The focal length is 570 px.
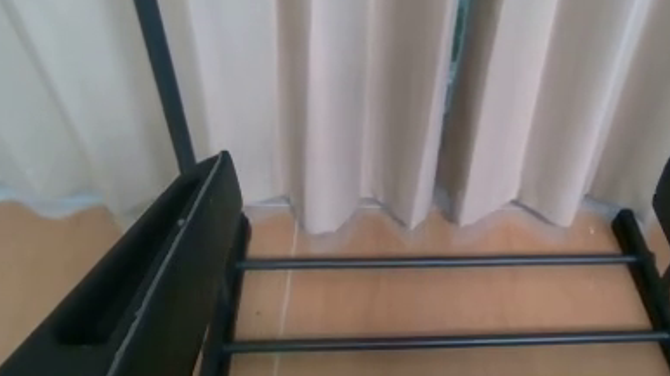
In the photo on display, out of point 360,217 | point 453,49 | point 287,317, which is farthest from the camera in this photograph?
point 360,217

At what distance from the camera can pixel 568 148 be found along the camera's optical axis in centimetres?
91.5

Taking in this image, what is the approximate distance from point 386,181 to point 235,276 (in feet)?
1.020

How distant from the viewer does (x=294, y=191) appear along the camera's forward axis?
104.2 centimetres

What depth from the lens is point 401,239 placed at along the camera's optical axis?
1.058 meters

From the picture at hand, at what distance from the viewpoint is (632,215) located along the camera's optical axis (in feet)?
3.403

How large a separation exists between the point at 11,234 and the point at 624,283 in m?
1.128

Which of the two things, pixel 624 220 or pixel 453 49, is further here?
pixel 624 220

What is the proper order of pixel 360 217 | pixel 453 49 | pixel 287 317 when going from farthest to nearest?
1. pixel 360 217
2. pixel 287 317
3. pixel 453 49

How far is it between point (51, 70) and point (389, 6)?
50.6 centimetres

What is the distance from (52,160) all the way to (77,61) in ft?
0.835

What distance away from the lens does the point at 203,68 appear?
34.44 inches

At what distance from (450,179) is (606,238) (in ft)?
1.108

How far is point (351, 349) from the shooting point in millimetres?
897

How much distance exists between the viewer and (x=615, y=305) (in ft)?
3.033

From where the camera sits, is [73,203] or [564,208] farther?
[73,203]

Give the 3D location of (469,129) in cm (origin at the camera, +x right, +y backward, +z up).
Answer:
(21.4, -88.5, 9.4)

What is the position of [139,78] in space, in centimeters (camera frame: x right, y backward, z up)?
(-30.3, -95.0, 17.3)

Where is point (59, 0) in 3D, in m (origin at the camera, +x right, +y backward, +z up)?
(-0.368, -0.831, 0.254)

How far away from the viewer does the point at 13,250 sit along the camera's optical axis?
1111mm

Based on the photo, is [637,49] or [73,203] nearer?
[637,49]

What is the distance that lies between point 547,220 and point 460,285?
22.2 cm

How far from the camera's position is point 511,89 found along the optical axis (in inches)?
33.38
